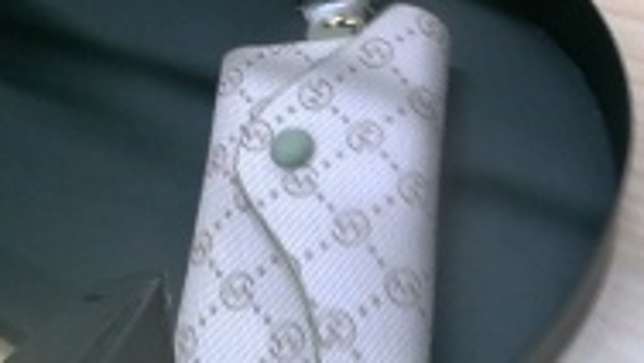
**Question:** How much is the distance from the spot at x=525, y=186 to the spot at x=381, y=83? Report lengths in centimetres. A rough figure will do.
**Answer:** 4 cm

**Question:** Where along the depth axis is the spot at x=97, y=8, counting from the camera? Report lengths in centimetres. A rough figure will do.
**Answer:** 27 cm

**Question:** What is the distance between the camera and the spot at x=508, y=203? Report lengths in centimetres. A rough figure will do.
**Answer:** 19 cm

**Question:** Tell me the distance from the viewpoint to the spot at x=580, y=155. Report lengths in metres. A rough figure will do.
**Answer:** 0.19 m

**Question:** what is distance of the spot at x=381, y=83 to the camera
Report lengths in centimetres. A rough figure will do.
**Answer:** 19 cm

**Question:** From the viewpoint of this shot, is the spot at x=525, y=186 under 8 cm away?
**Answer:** No

